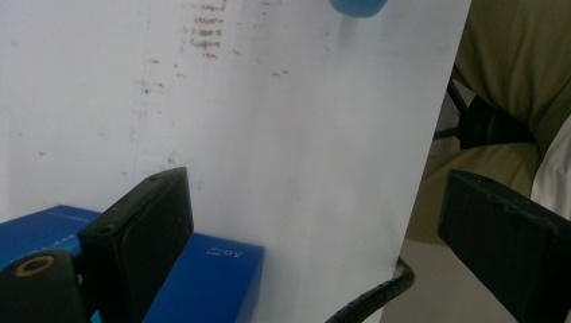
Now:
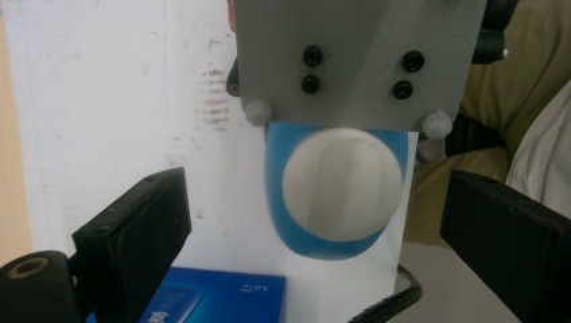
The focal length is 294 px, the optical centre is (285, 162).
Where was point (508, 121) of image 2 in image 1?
[541, 111]
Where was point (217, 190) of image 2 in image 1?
[196, 130]
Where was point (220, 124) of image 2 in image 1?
[210, 49]
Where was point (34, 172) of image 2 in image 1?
out of view
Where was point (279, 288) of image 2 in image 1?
[253, 258]
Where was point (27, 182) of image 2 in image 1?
out of view
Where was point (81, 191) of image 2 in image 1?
[34, 114]
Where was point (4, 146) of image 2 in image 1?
out of view
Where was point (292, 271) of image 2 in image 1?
[273, 242]
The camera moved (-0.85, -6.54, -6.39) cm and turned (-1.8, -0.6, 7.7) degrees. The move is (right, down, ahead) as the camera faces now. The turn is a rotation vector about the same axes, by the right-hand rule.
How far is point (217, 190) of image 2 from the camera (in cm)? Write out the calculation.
Same point in image 1: (196, 130)
Lens distortion: small
Corrected for the turn = (196, 130) rotated by (1.8, 0.6, -7.7) degrees = (195, 133)
Disparity in y = 133 - 190 = -57 px
Pixels from centre = 133 - 162 = -29 px
Depth = (focal length * move down - pixels from centre * move ahead) / disparity = (294 * (-6.54) - (-29) * (-6.39)) / (-57) = (-1922.76 - 185.31) / (-57) = -2108.07 / (-57) = 37.0 cm
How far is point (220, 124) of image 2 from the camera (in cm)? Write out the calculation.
Same point in image 1: (210, 49)
Lens distortion: small
Corrected for the turn = (210, 49) rotated by (1.8, 0.6, -7.7) degrees = (197, 50)
Disparity in y = 50 - 124 = -74 px
Pixels from centre = 50 - 162 = -112 px
Depth = (focal length * move down - pixels from centre * move ahead) / disparity = (294 * (-6.54) - (-112) * (-6.39)) / (-74) = (-1922.76 - 715.68) / (-74) = -2638.44 / (-74) = 35.7 cm
